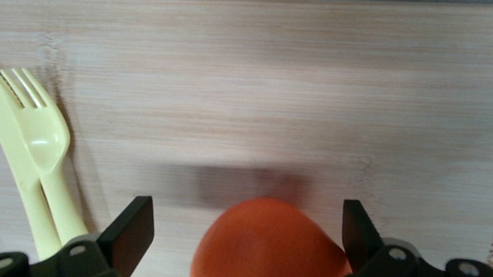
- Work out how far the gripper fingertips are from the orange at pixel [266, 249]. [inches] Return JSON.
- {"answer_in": 1.5}
